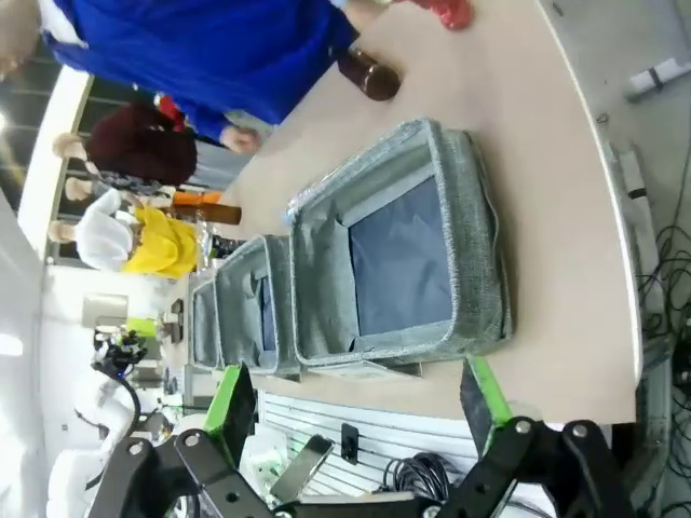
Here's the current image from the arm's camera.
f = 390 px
Could you check which is nearer to the camera, the spot at (197, 403) or the spot at (351, 345)?

The spot at (351, 345) is nearer the lens.

How far apart are the spot at (388, 394) and the spot at (351, 345) in real space, point to point in millimeters?

Around 88 mm, point to point.

Please report the distance between the lens and the spot at (165, 258). [millimeters]

Estimated at 2544 mm.

Is the distance from the camera to the spot at (309, 311) smaller than the distance from the camera to the spot at (397, 406)? Reply YES or NO.

NO

For this image, determine the depth of the spot at (310, 301). [millimeters]

I'd estimate 549 mm.

Tell me the distance between the camera and the spot at (388, 394). [millimeters]

It's roughly 479 mm from the lens.

dist the spot at (397, 406) to the spot at (165, 258) in millimeters?

Best guess: 2480 mm.

Judging from the image, how far is the spot at (310, 301) from the spot at (309, 311) in millimeters?

Close to 15 mm.

